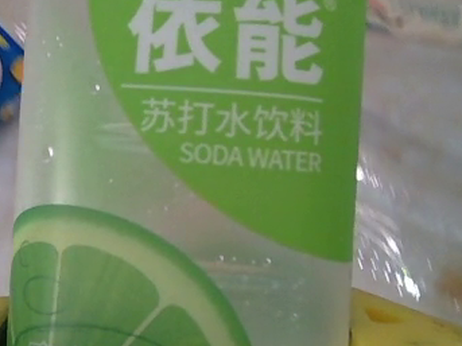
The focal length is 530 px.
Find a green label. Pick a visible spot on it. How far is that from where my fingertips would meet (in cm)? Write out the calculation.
Where the fingertips would meet: pixel (168, 320), depth ≈ 9.3 cm
Green label: pixel (232, 53), depth ≈ 6.8 cm
Ahead = object depth - fingertip depth = 6.8 - 9.3 = -2.5 cm
Right of the fingertips ≈ 0.8 cm
Down from the fingertips ≈ -4.4 cm
Straight-line distance = sqrt(ahead^2 + right^2 + down^2) = sqrt((-2.5)^2 + 0.8^2 + (-4.4)^2) = 5.1 cm
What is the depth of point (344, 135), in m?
0.07
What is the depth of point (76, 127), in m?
0.07
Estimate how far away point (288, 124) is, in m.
0.07
